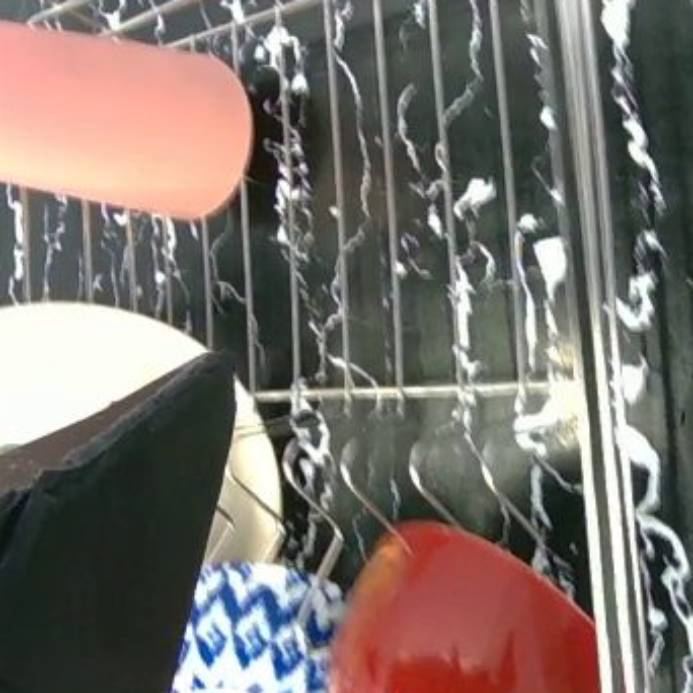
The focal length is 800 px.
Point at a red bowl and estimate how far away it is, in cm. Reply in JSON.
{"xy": [463, 649], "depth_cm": 25.2}
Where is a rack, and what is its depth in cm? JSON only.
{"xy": [617, 594], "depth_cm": 23.1}
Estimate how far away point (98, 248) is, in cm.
49.8
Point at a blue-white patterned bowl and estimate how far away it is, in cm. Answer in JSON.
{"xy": [246, 641], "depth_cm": 29.7}
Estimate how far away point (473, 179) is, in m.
0.370
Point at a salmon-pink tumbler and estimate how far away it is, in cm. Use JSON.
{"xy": [116, 122], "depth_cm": 33.9}
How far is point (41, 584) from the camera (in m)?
0.084
